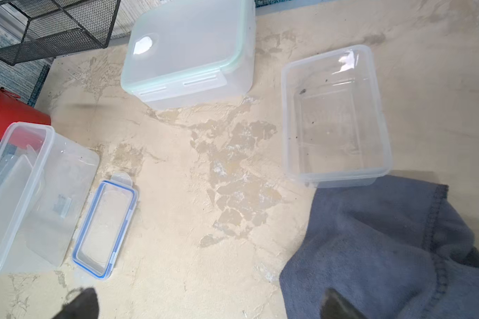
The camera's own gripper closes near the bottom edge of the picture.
How should I move, left or right, to get my gripper in line with the small lunch box @ (335, 117)? Reply in plain English.
I'm going with right.
State the up/down offset of the small lunch box @ (335, 117) from the gripper's pointing line in the gripper's frame. (in inches) Reply in plain English.
About 0.7 inches up.
Determine the axial distance between the fingertips and the small lunch box @ (335, 117). (in inches) Reply in plain English.
Approx. 8.5 inches.
